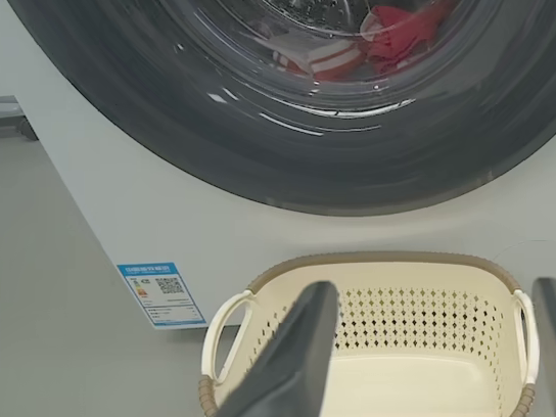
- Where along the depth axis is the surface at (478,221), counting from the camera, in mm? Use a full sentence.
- Seen from the camera, the surface at (478,221) lies at a depth of 477 mm.
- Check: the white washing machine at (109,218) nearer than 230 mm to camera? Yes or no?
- no
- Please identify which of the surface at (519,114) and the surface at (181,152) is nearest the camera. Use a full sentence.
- Looking at the surface at (519,114) and the surface at (181,152), what sits nearer the lens is the surface at (519,114).
